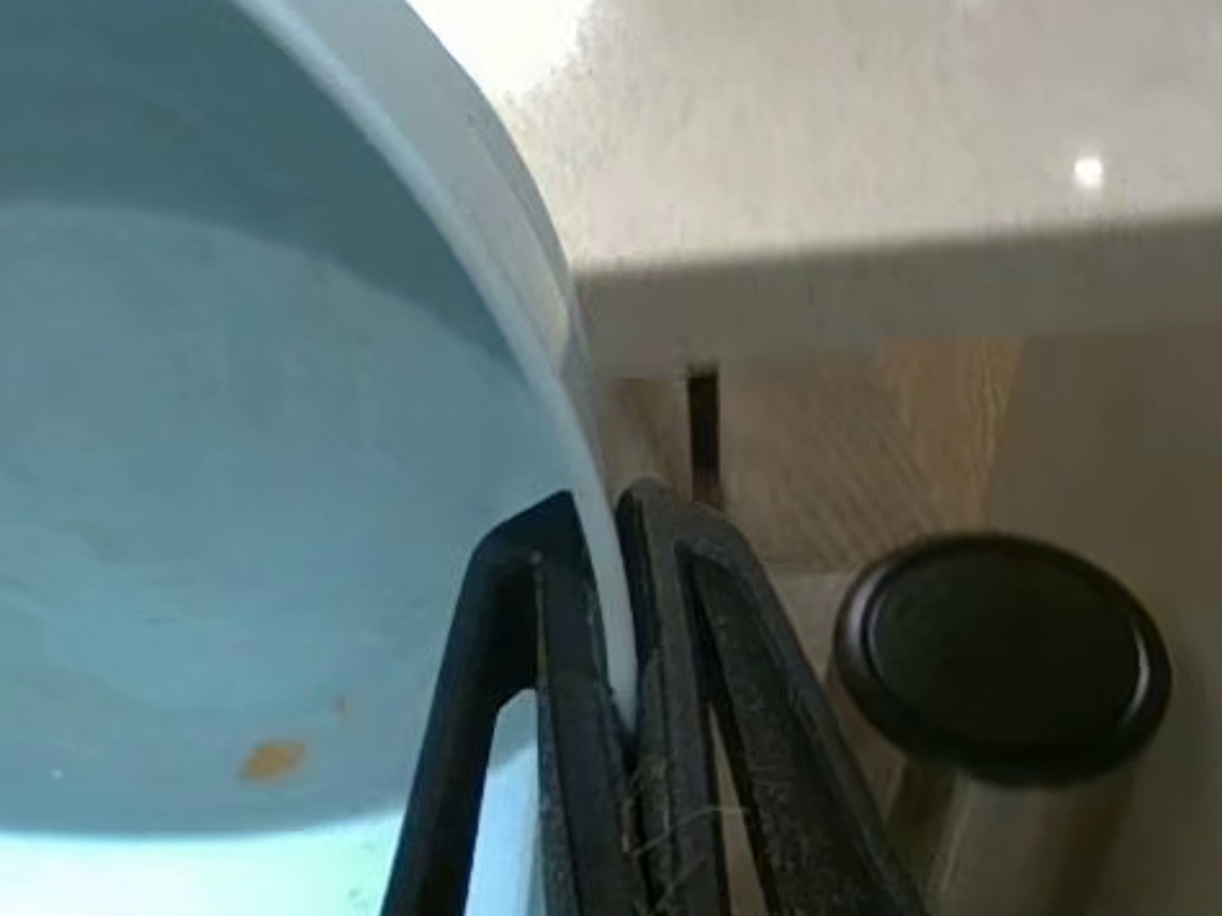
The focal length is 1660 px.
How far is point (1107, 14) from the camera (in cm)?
50.1
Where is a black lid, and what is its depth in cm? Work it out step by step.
Location: (999, 652)
Endpoints: (842, 605), (1164, 712)
Span in pixels = √((1164 − 842)² + (712 − 605)²) = 339 px
Actual span ≈ 20.0 cm
Depth = focal length × actual span / span in pixels = 1660 × 20.0 / 339 = 97.9 cm
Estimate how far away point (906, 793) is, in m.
0.997
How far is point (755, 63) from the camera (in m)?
0.489
